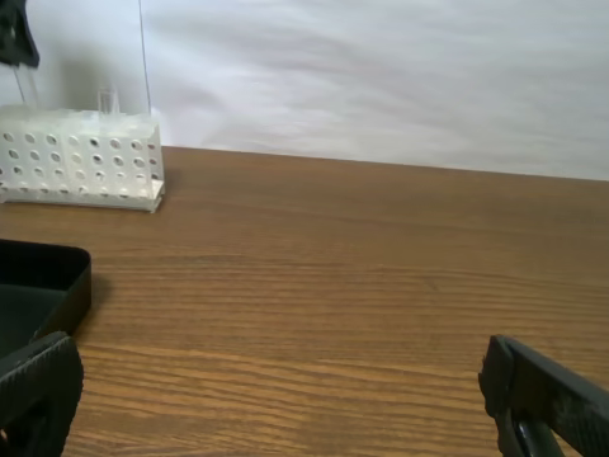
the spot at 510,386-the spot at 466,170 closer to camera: the spot at 510,386
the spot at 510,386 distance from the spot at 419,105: 56 cm
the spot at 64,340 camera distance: 9 cm
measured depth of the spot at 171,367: 29 cm
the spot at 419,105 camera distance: 60 cm
